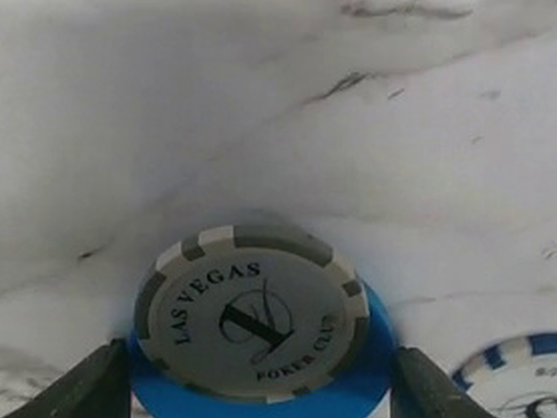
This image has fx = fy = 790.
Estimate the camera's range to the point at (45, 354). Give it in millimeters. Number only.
149
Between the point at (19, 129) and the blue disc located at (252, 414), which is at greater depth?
blue disc located at (252, 414)
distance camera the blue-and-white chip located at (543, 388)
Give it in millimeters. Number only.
153
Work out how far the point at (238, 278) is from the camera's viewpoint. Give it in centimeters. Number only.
13.3
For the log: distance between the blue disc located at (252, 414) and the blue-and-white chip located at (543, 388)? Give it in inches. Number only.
2.3
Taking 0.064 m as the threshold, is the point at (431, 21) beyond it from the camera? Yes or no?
Yes.
